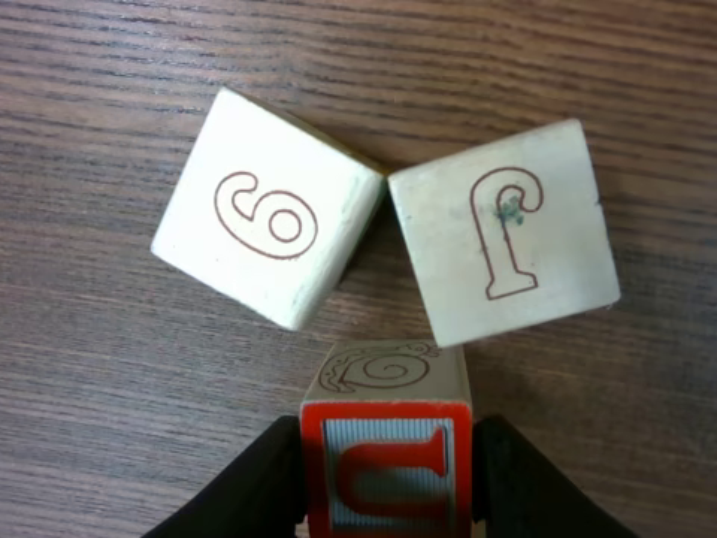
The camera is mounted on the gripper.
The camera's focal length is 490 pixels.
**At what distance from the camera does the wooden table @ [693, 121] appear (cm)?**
9.2

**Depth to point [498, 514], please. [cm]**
7.7

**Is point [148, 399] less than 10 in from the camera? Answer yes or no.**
yes

